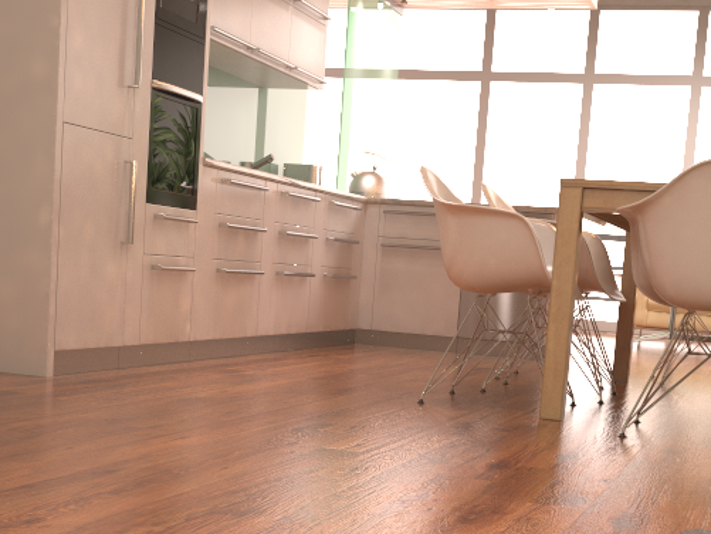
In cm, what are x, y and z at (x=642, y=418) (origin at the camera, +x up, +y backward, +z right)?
(-55, -452, 104)

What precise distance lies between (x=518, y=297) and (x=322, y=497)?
508 cm

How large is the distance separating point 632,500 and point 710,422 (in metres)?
1.93

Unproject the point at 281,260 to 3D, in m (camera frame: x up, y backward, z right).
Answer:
(0.03, -6.54, -0.38)

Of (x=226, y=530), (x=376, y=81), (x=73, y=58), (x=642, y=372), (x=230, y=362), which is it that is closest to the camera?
(x=226, y=530)

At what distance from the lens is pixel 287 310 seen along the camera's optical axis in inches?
262

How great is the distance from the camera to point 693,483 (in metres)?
3.04

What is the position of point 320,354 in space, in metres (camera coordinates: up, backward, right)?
(-0.46, -6.63, -0.19)

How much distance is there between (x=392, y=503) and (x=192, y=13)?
341 centimetres

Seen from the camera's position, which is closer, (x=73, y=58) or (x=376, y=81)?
(x=73, y=58)

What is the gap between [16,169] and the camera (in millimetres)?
4530

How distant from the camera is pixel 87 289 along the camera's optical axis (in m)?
4.71

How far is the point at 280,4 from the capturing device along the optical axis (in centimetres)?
716

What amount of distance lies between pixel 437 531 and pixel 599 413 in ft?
7.98

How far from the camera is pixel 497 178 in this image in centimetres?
1276

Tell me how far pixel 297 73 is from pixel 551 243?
2974mm

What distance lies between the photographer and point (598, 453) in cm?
347

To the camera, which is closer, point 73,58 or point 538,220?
point 73,58

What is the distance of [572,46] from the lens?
12.6m

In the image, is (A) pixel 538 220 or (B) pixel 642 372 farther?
(B) pixel 642 372

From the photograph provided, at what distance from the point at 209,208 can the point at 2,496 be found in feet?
11.4

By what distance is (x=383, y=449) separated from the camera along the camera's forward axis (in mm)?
3255

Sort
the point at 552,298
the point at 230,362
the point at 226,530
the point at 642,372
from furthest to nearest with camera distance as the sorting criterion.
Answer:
the point at 642,372 → the point at 230,362 → the point at 552,298 → the point at 226,530
